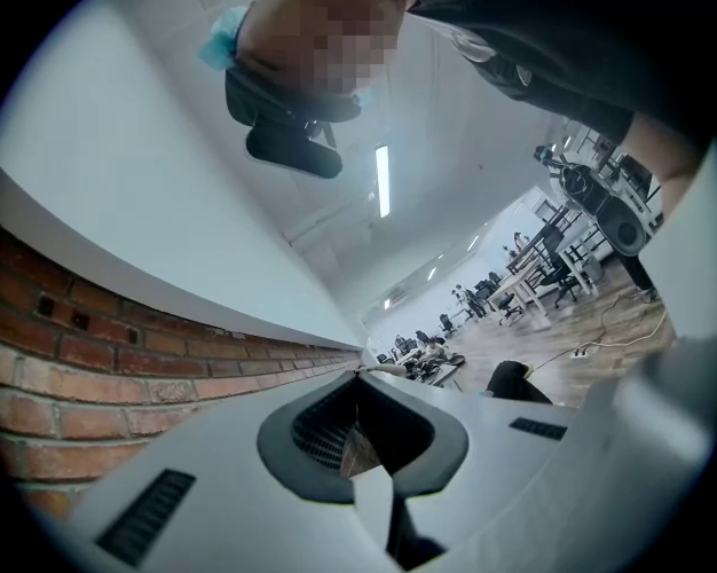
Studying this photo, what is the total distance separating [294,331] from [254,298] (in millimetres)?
273

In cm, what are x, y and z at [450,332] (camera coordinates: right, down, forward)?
(281.6, 141.6, 484.3)

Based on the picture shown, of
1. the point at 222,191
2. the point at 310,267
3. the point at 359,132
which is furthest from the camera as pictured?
the point at 310,267

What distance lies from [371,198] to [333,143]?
1.079m

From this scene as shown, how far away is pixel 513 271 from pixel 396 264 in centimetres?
285.7

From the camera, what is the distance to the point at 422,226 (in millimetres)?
3703

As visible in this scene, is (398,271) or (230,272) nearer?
(230,272)

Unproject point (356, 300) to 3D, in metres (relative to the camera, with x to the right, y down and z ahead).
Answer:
(-0.035, 0.291, 3.477)

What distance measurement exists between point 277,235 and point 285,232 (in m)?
0.230

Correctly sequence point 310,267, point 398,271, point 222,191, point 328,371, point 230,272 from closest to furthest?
point 230,272, point 222,191, point 328,371, point 310,267, point 398,271

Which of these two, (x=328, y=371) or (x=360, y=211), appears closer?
(x=328, y=371)

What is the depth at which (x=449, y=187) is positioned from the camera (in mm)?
3397

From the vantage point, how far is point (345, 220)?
2603mm

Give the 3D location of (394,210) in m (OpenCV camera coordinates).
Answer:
(0.692, -1.459, 3.118)

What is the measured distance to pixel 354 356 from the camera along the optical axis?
8.235 ft

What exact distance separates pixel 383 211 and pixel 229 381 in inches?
111.20

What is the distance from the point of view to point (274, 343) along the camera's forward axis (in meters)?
0.764

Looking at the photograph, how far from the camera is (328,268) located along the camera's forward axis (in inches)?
133.24

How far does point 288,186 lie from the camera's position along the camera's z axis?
5.816ft

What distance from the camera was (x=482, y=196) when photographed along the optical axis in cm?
356.8

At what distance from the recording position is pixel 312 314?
3.976ft

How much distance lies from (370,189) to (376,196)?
27.6 cm

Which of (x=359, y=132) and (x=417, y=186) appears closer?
(x=359, y=132)
